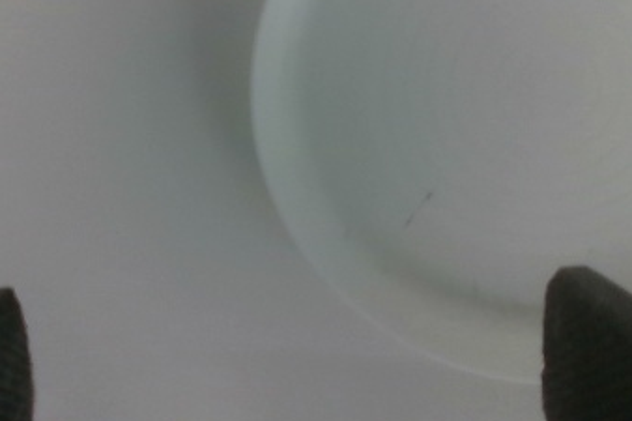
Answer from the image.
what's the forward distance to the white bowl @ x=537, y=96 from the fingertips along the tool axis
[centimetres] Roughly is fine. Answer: 15
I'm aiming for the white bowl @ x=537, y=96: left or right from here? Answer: right
